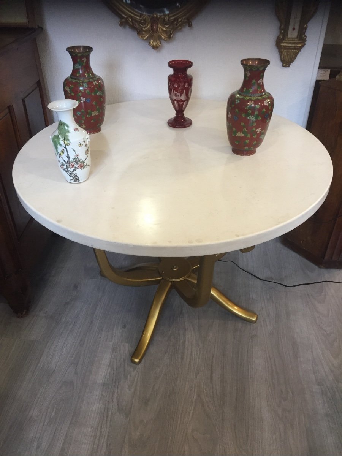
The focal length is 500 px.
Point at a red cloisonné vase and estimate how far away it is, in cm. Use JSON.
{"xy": [249, 109], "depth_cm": 149.5}
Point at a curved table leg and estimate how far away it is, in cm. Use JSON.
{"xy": [151, 320], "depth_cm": 191.3}
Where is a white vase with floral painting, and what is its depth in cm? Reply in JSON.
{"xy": [70, 143], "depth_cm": 141.4}
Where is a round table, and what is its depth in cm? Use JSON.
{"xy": [174, 194], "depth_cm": 142.8}
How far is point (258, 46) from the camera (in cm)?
200.6
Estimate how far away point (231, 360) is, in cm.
184.3
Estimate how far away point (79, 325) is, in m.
1.98
